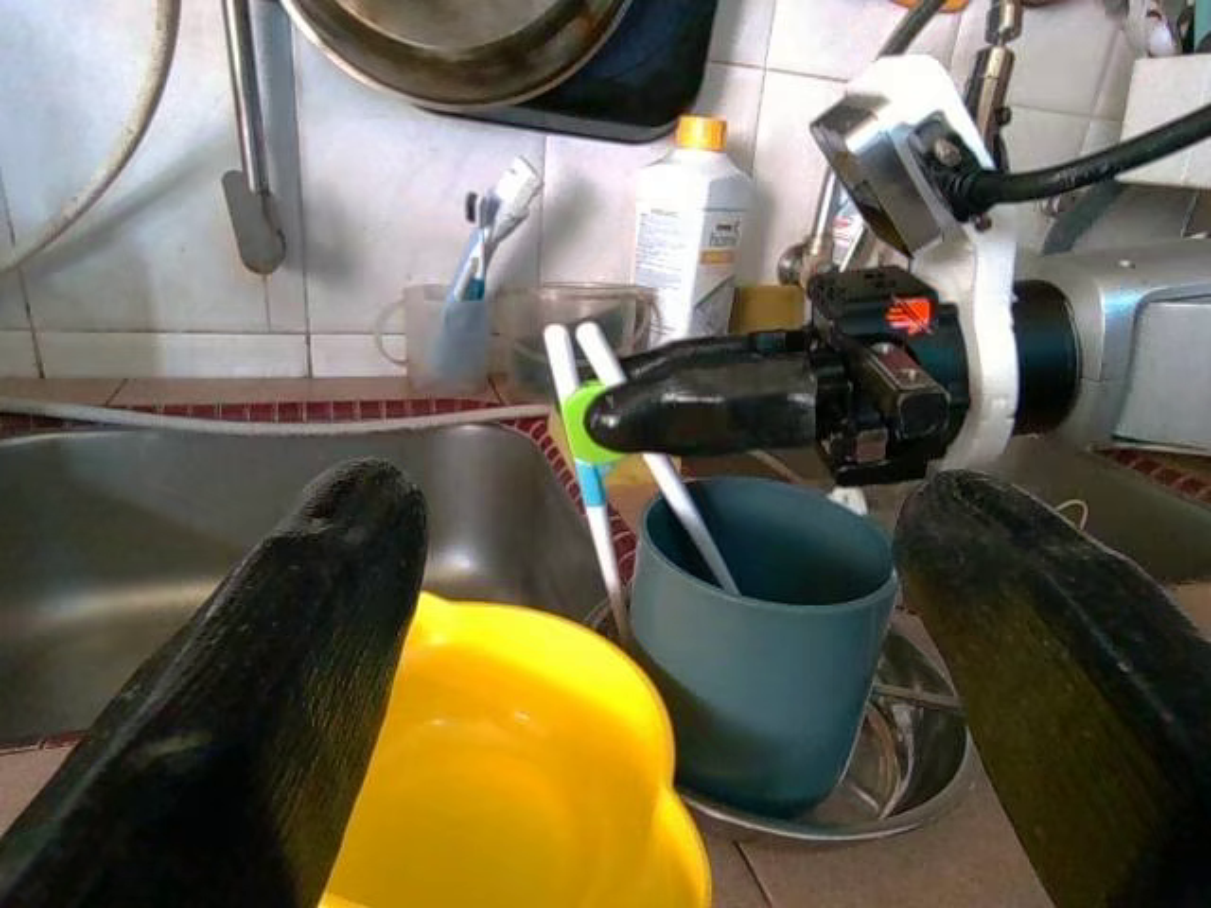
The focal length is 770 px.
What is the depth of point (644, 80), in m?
0.58
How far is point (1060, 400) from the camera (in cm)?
21.6
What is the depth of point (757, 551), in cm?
28.2
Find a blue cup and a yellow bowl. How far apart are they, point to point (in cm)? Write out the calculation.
Blue cup: pixel (757, 634), depth ≈ 21.0 cm
Yellow bowl: pixel (492, 776), depth ≈ 22.7 cm
Offset in the image plane ≈ 8.9 cm
Depth offset = 22.7 - 21.0 = 1.7 cm
Straight-line distance = √(offset in the image plane² + depth offset²) = √(8.9² + 1.7²) = 9.1 cm
